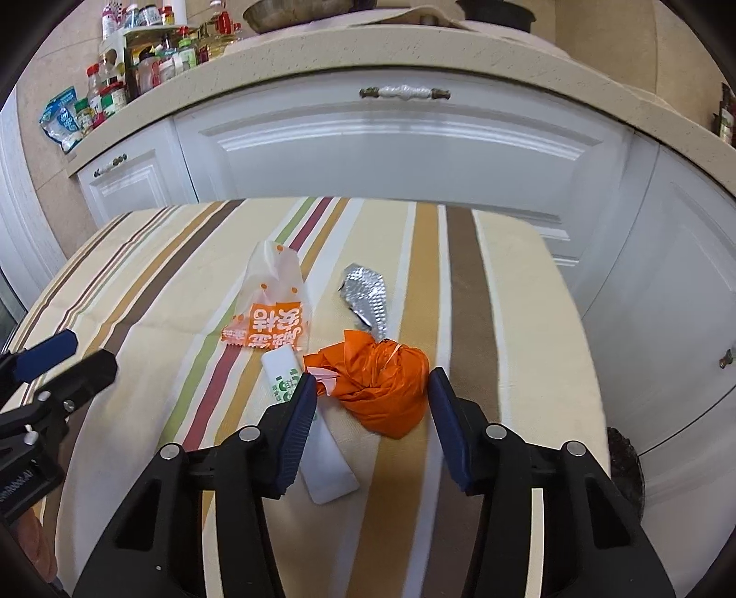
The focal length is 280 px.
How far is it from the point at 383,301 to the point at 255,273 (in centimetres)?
8.4

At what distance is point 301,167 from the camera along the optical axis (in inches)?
15.62

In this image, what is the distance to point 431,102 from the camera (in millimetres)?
307

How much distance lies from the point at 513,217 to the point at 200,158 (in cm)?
56.3

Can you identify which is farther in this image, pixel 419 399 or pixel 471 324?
pixel 471 324

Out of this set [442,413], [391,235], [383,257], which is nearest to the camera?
[442,413]

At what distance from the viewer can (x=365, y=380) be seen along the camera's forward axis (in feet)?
0.389

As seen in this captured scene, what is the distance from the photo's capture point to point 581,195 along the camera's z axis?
371 mm

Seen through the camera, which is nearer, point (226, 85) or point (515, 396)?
point (515, 396)

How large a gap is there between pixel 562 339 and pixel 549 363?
0.027 meters

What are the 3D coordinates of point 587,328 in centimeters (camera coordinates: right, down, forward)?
(47.9, 4.4, 49.1)

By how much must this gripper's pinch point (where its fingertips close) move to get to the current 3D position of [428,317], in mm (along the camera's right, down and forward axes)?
(36, -31, 52)

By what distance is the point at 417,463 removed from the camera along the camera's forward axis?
0.390 feet

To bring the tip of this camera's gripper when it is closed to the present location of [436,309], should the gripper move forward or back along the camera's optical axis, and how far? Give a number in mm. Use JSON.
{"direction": "forward", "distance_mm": 56}

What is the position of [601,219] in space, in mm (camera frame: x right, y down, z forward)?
(449, -175, 393)

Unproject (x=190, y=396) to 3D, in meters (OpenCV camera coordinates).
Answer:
(-0.113, 0.055, 0.144)

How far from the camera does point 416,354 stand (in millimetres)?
125

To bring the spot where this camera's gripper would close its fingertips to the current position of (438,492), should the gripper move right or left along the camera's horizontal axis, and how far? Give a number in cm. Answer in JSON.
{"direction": "right", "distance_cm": 3.0}

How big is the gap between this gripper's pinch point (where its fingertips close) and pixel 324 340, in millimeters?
55

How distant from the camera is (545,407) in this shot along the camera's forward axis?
5.17 inches

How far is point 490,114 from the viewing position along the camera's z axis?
0.307 m

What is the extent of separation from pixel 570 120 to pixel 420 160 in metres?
0.263

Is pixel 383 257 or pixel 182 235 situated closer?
pixel 383 257

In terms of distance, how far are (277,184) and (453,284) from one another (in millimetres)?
360

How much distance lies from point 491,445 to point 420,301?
13.0 cm

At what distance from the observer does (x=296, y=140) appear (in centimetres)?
36.2

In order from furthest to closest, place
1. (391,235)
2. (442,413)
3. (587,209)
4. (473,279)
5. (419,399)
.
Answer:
1. (587,209)
2. (391,235)
3. (473,279)
4. (419,399)
5. (442,413)
